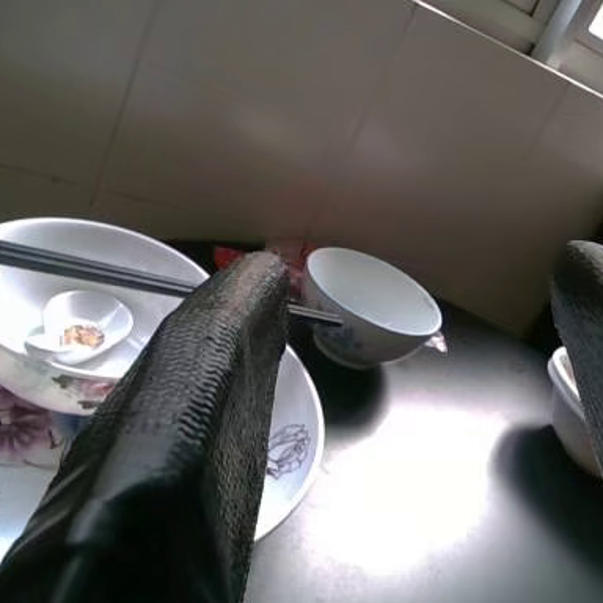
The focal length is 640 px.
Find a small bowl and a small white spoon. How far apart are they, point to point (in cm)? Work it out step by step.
Small bowl: pixel (0, 299), depth ≈ 30.2 cm
Small white spoon: pixel (77, 317), depth ≈ 32.4 cm
Gap across the image ≈ 2.9 cm
Depth gap = 32.4 - 30.2 = 2.2 cm
Distance = √(gap across the image² + depth gap²) = √(2.9² + 2.2²) = 3.6 cm
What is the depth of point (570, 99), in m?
0.656
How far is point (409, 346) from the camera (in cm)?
44.5
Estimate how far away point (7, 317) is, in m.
0.299
